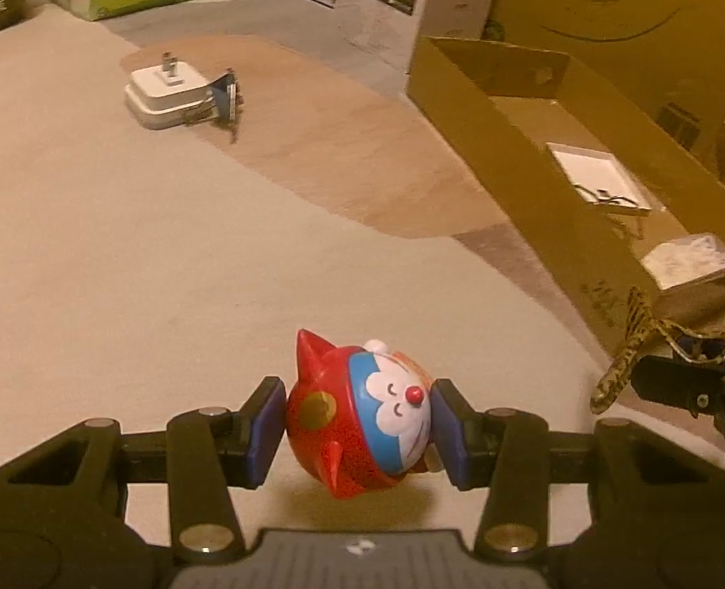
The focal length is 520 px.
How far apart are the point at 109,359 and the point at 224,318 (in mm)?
66

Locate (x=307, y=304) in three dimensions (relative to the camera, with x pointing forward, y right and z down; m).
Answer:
(0.292, -0.031, 0.006)

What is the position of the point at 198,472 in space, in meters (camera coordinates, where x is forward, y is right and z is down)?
(0.079, -0.027, 0.030)

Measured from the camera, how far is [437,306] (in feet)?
1.02

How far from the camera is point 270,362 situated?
26.0 centimetres

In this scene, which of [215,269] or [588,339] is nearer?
[215,269]

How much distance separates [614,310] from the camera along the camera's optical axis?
0.30 m

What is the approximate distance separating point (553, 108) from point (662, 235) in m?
0.22

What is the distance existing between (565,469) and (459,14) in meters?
0.56

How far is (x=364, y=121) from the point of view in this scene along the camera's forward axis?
0.44 meters

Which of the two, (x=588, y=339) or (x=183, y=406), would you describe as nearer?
(x=183, y=406)

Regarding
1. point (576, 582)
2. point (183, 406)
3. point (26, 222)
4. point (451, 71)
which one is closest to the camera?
point (576, 582)

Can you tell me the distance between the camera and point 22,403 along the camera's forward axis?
0.685 feet

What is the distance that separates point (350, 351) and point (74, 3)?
623mm

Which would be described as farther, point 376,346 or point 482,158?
point 482,158

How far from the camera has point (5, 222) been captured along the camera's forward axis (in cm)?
27.7

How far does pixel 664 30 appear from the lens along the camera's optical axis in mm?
444

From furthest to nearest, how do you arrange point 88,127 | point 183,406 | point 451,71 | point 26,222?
1. point 451,71
2. point 88,127
3. point 26,222
4. point 183,406

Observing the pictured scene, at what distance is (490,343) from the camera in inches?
11.83

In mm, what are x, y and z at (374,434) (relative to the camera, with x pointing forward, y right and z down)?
(130, 3, 36)

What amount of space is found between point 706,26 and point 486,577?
591mm

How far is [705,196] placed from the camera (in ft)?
1.35

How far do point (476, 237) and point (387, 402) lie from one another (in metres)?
0.25
